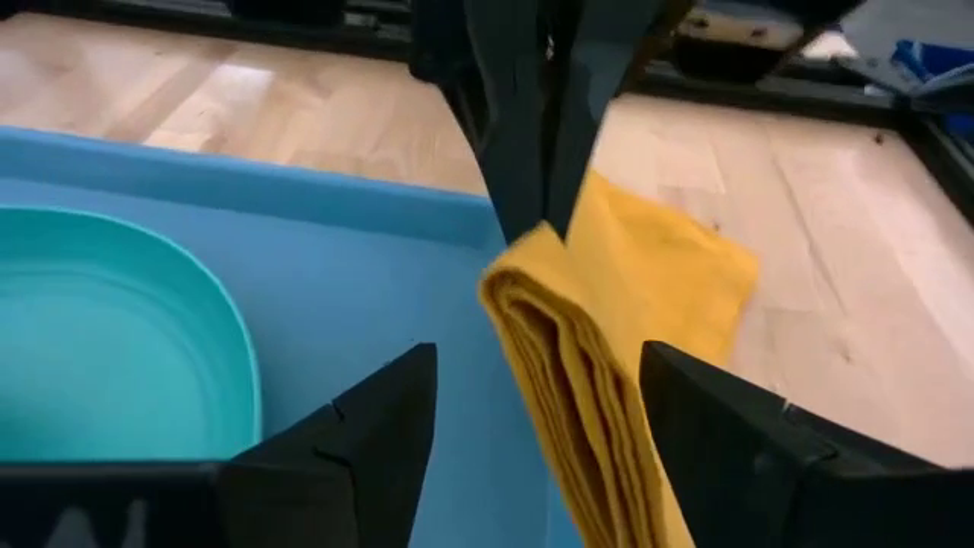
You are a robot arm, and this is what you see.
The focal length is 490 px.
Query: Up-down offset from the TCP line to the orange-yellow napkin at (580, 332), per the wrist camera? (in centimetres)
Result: 0.9 up
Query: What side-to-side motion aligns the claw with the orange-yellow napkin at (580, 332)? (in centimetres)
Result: 0.8 right
